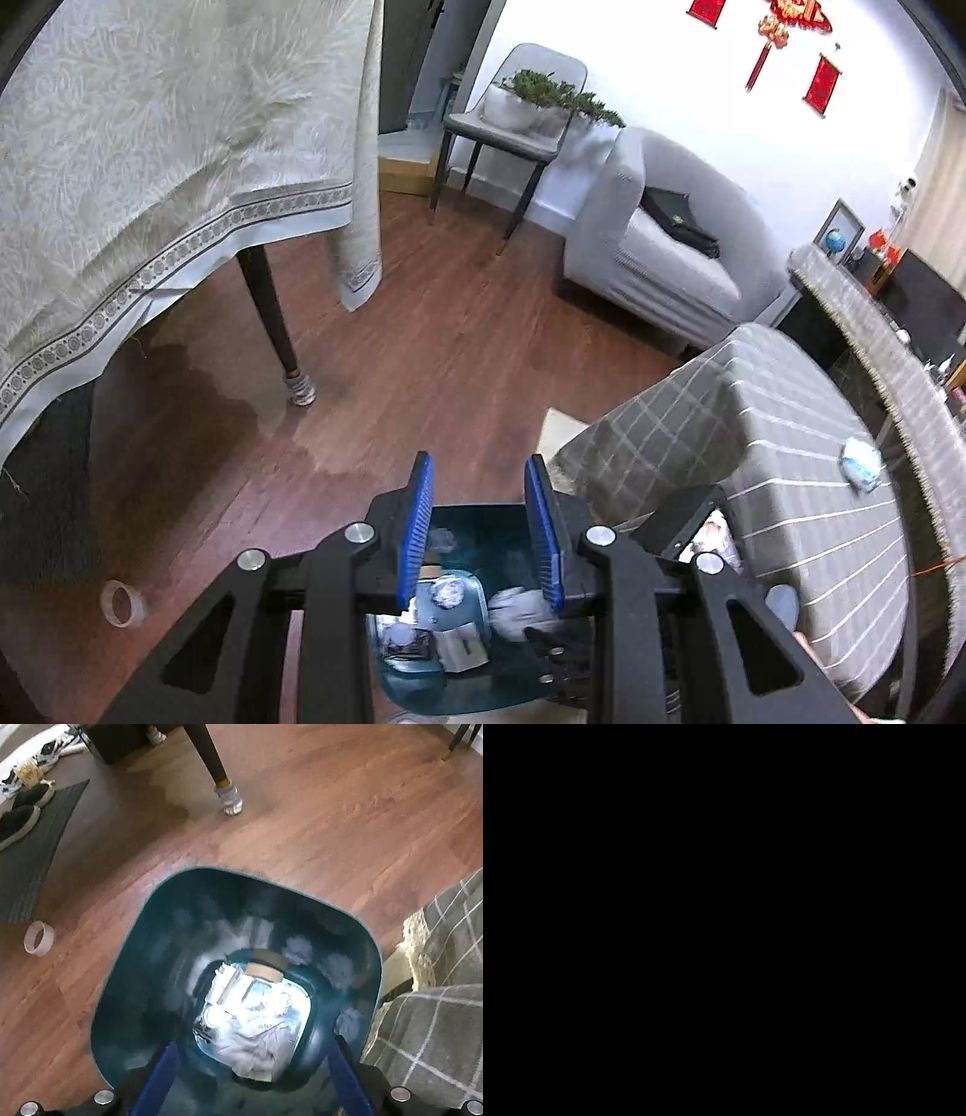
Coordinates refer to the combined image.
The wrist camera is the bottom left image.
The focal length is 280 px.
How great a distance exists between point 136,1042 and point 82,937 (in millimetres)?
405

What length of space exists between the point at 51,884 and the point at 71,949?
24.2 centimetres

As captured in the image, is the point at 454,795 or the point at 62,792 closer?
the point at 454,795

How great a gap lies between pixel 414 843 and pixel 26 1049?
111.7 centimetres

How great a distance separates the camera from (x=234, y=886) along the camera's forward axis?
277 mm

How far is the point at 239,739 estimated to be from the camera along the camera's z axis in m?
0.807

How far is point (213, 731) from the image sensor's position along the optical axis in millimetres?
852

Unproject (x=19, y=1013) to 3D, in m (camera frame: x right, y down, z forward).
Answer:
(-0.595, 0.213, 0.528)

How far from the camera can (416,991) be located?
13.7cm

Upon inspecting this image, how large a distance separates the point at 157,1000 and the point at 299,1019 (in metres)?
0.245

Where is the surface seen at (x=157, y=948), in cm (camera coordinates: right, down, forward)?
(-9.5, 3.0, 30.2)

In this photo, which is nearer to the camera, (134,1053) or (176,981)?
(134,1053)

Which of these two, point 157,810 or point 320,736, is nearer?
point 157,810

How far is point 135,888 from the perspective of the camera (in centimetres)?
60.6

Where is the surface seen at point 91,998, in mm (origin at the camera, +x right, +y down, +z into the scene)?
(-328, 158, 522)

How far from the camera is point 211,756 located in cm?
50.7

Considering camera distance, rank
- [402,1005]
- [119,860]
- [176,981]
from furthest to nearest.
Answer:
[119,860], [176,981], [402,1005]

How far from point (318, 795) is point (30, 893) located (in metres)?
0.859

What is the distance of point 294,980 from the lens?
1.552 feet

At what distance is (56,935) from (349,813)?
31.41 inches

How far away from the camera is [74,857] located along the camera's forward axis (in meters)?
0.678

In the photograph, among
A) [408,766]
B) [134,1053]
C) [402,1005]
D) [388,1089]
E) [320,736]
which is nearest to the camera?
[388,1089]

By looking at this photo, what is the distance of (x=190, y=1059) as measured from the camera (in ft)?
1.363
